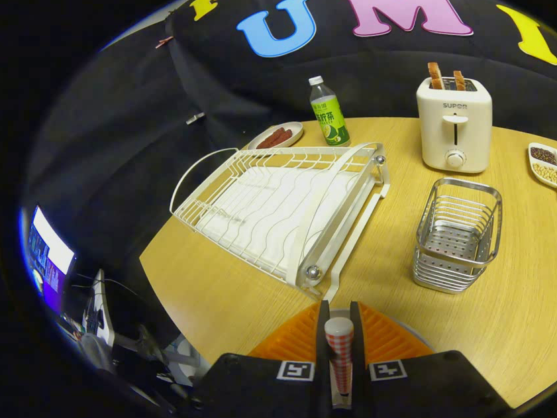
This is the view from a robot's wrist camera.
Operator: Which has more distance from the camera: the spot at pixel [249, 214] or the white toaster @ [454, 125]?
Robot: The spot at pixel [249, 214].
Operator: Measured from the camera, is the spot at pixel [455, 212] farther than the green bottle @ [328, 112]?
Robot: No.
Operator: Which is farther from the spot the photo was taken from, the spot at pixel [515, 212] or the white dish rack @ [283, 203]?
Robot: The white dish rack @ [283, 203].
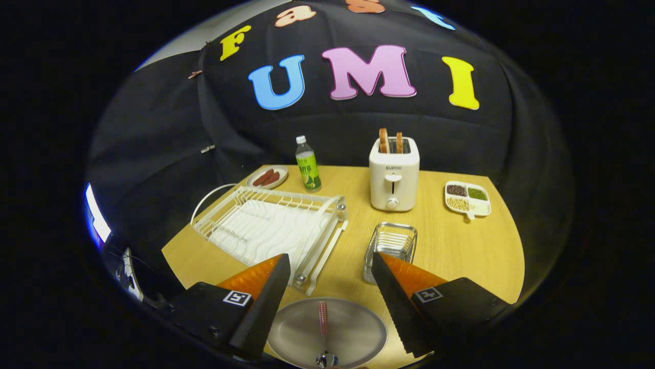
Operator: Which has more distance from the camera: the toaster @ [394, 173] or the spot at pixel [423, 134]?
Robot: The spot at pixel [423, 134].
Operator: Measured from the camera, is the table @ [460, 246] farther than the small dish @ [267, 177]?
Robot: No.
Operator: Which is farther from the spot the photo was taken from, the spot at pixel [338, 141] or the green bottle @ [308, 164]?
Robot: The spot at pixel [338, 141].
